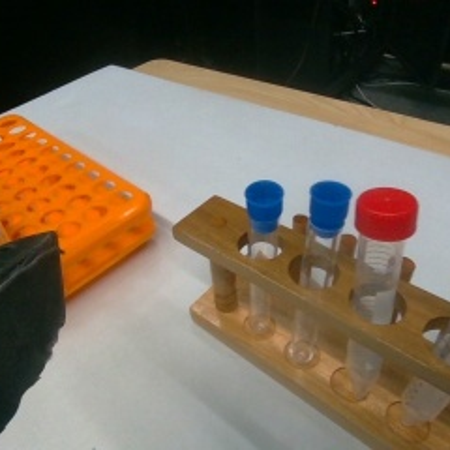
Q1. Imagine sliding the red cap at x=387, y=210 to where the orange rack at x=51, y=192 is: how far left/right, up/down and forward/back does it go, by the camera's axes? Answer in cm.
A1. 18.6 cm left; 2.0 cm up; 17.8 cm forward

Q2. Is the gripper opening of 0.8 cm wide enough to fit around the red cap at x=387, y=210? Answer yes or no.
A2. no

